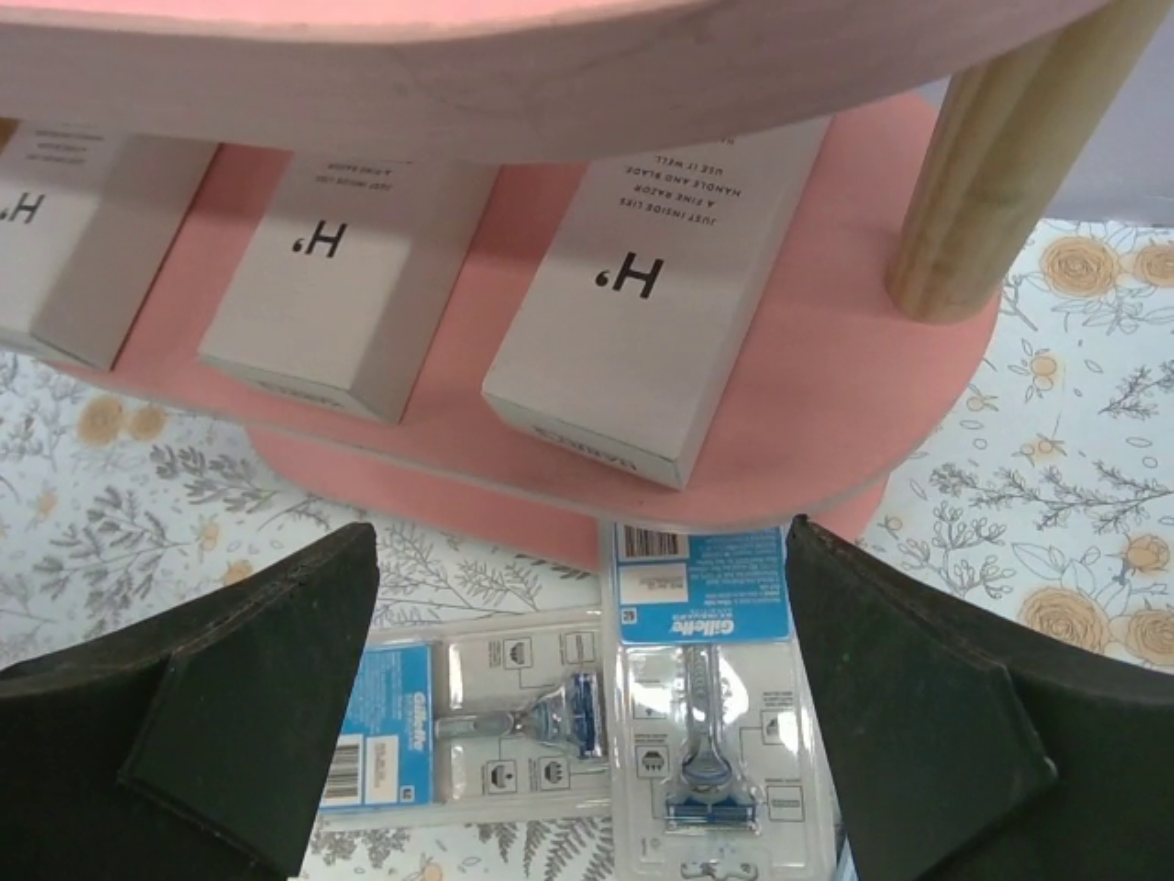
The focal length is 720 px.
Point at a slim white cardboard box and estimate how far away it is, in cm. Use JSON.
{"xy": [96, 200], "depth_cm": 24.8}
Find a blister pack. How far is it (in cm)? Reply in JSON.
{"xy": [474, 724], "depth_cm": 37.0}
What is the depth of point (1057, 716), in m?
0.06
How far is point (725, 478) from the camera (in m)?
0.20
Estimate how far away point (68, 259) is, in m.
0.24
